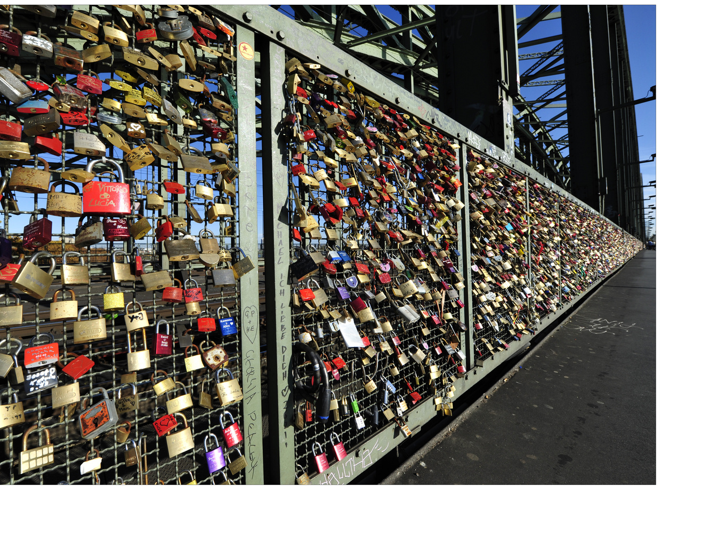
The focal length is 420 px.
To pick up the red padlock near (106,192), how wide is it across? Give it in cm.
Answer:
Maybe 6.7 cm.
Find the distance between the red padlock near (106,192) and the camera. Give it in cm.
Answer:
That's 58.4 cm.
